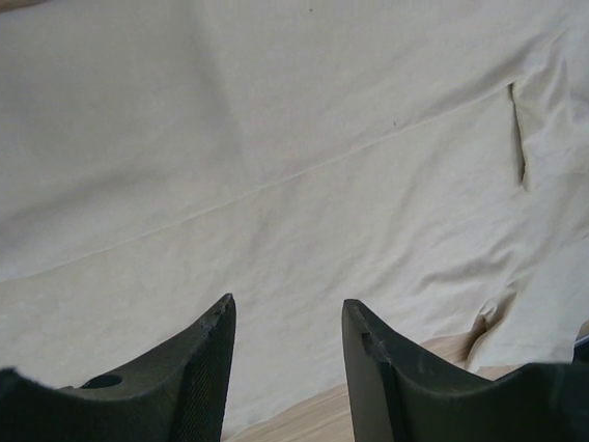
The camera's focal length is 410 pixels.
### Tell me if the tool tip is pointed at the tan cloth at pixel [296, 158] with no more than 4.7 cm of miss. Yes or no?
yes

